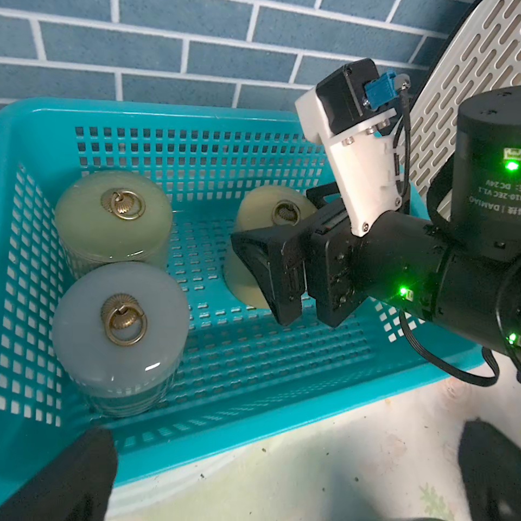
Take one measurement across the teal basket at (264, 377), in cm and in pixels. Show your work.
Physical size ≈ 26.1 cm
Edge pixels: (91, 101), (203, 457)
Apparent size = √((203 - 91)² + (457 - 101)²) = 373 px
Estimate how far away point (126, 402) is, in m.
0.242
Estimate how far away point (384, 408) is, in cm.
34.5
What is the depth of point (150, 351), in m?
0.223
